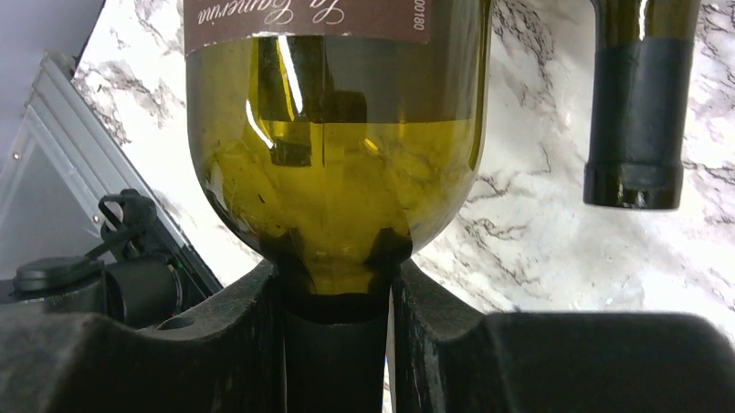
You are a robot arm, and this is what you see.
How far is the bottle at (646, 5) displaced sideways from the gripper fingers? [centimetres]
9.9cm right
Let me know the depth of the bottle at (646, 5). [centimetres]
Approx. 12.6cm
